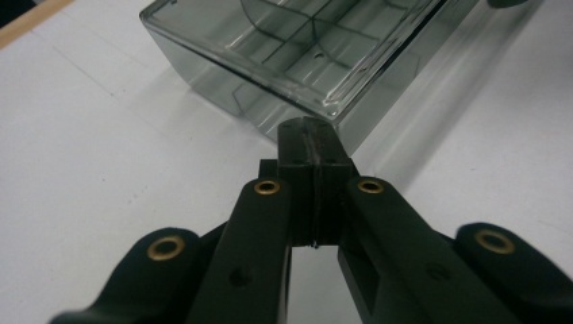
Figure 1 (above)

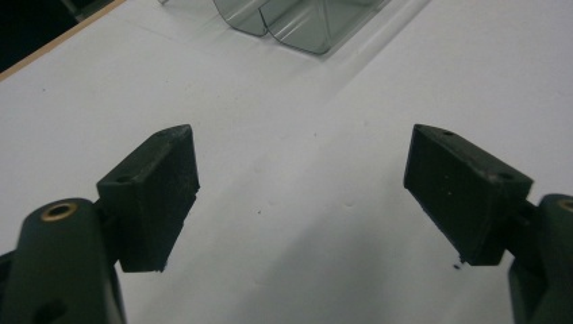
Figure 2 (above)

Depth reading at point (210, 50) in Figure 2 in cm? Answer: 23.8 cm.
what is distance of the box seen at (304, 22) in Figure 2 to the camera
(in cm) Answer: 22.3 cm.
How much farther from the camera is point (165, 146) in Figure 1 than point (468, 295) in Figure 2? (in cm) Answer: 6.5 cm.
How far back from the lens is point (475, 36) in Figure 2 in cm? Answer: 17.0 cm.
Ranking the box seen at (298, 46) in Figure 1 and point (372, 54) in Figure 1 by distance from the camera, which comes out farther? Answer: The box seen at (298, 46) in Figure 1.
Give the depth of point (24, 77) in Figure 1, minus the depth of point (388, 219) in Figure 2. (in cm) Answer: 10.7 cm.
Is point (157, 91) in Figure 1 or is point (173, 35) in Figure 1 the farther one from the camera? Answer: Point (157, 91) in Figure 1.
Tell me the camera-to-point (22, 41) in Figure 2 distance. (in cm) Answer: 122.9 cm.
